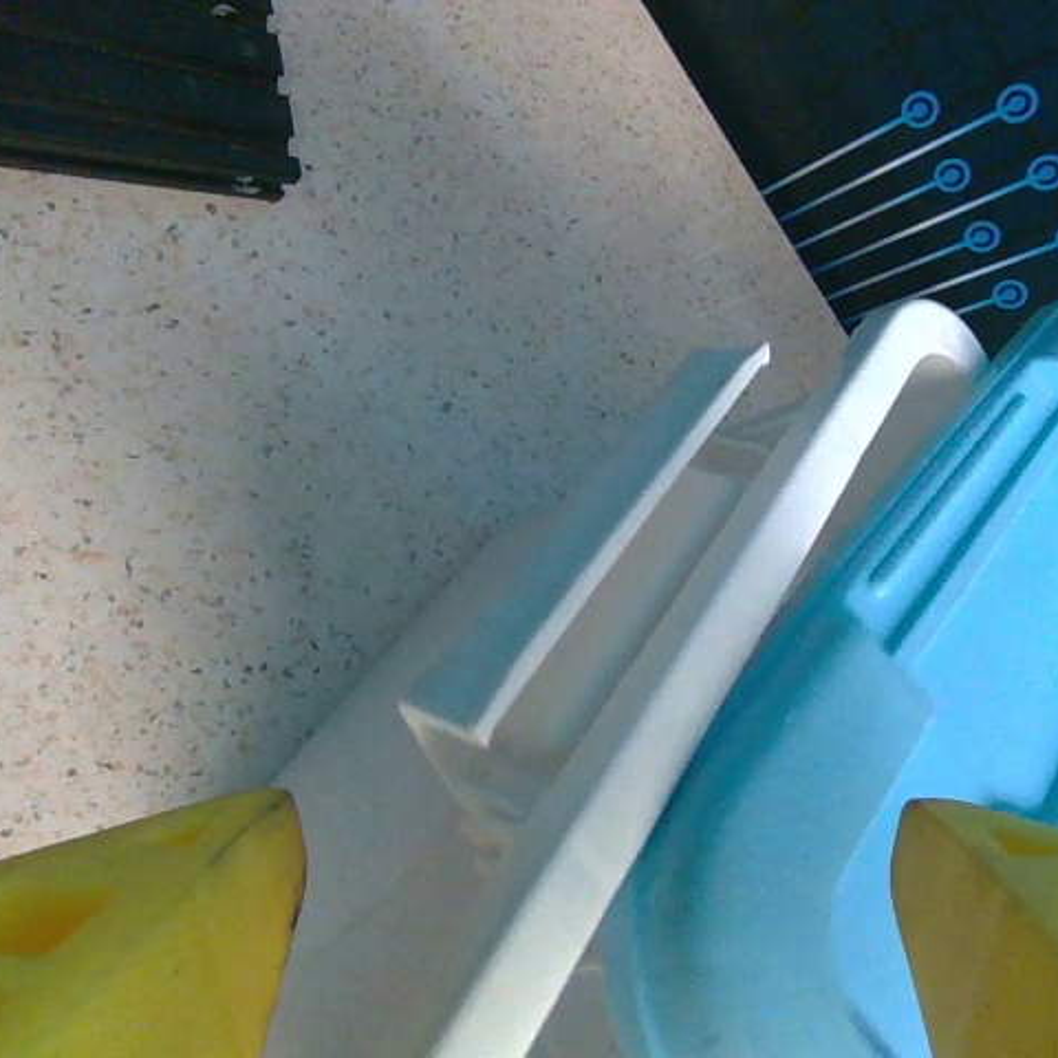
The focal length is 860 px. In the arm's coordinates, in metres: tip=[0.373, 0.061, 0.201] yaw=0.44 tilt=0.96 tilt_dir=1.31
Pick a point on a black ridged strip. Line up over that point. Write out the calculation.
Black ridged strip: at (76, 89)
Where the gripper would land: (123, 757)
Gap right in the picture: about -0.035 m
Gap up in the picture: about 0.179 m
Picture right, in the arm's axes = (cos(yaw), sin(yaw)) = (cos(0.44), sin(0.44)) = (0.905, 0.426)
Picture up, in the arm's axes = (-sin(yaw), cos(yaw)) = (-0.426, 0.905)
Move = gap right * picture right + gap up * picture up = -0.035 * (0.905, 0.426) + 0.179 * (-0.426, 0.905) = (-0.108, 0.147) m
Goal = tip + move = (0.373, 0.061) + (-0.108, 0.147) = (0.265, 0.208) m
Distance to move = sqrt((-0.108)^2 + 0.147^2) = 0.182 m
Lined up before the move (within 0.02 m)? 0.182 >= 0.02, so no
